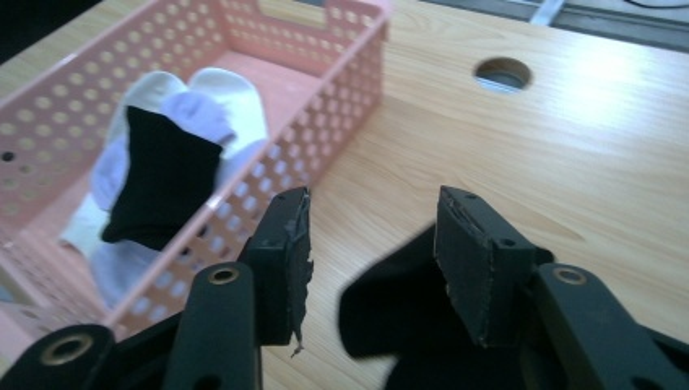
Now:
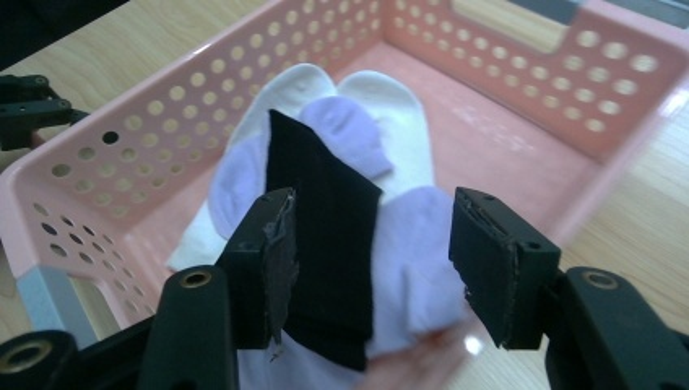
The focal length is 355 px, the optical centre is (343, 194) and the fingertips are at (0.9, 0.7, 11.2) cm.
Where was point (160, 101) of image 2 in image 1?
[28, 110]
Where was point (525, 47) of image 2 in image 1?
[310, 29]
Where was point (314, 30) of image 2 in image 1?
[159, 45]
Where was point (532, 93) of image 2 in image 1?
[329, 61]
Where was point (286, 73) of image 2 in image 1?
[143, 81]
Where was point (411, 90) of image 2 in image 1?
[245, 77]
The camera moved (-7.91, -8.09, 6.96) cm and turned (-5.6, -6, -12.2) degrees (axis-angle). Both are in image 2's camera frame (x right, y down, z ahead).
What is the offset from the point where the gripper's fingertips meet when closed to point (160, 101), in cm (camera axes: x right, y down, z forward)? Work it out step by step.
In image 1: (28, 110)
Lens distortion: small
Without the rotation = (28, 110) rotated by (5.6, 6, 12.2) degrees = (106, 22)
Disparity in y = 22 - 101 = -79 px
Pixels from centre = 22 - 194 = -172 px
Depth = (focal length * move down - pixels from centre * move ahead) / disparity = (355 * (-8.09) - (-172) * 6.96) / (-79) = (-2871.95 - (-1197.12)) / (-79) = -1674.83 / (-79) = 21.2 cm
Right of the camera = (x - centre x) * depth / focal length = (160 - 343) * 21.2 / 355 = -10.9 cm
Down from the camera = (y - centre y) * depth / focal length = (101 - 194) * 21.2 / 355 = -5.6 cm
From the fingertips = (right, down, depth) - fingertips = (-10.9, -5.6, 21.2) - (0.9, 0.7, 11.2) = (-11.8, -6.3, 10.0) cm
Would closing now pinch that exact spot? no
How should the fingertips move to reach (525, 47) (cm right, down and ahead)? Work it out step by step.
In image 1: (310, 29)
Lens distortion: small
Without the rotation = (310, 29) rotated by (5.6, 6, 12.2) degrees = (388, -15)
Disparity in x = 388 - 525 = -137 px
Pixels from centre = 388 - 343 = 45 px
Depth = (focal length * move right - pixels from centre * move ahead) / disparity = (355 * (-7.91) - 45 * 6.96) / (-137) = (-2808.05 - 313.2) / (-137) = -3121.25 / (-137) = 22.8 cm
Right of the camera = (x - centre x) * depth / focal length = (525 - 343) * 22.8 / 355 = 11.7 cm
Down from the camera = (y - centre y) * depth / focal length = (47 - 194) * 22.8 / 355 = -9.4 cm
From the fingertips = (right, down, depth) - fingertips = (11.7, -9.4, 22.8) - (0.9, 0.7, 11.2) = (10.8, -10.1, 11.6) cm
Would closing now pinch that exact spot? no
